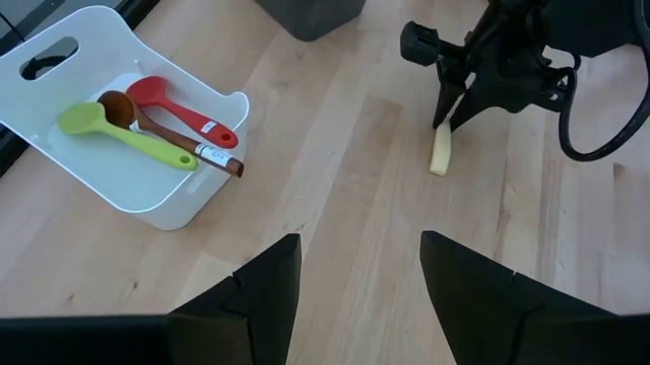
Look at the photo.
Input: What's the depth of the spot at (210, 45) in this frame? (in centimeters)
Output: 41.1cm
Input: what's the gap in depth from the spot at (573, 41) to the spot at (550, 151)
(in centimeters)
Output: 16.8cm
Input: Checking: how far is the spot at (504, 205) from my camera right now? (in centimeters)
Output: 37.0cm
Input: How far is the spot at (30, 67) from where the picture was taken? (in centimeters)
Output: 29.7cm
Input: Distance of the spot at (363, 279) from the lens? (in centimeters)
Output: 31.5cm
Input: From this vantage point, how far off is the spot at (75, 157)? (in centimeters)
Output: 31.9cm
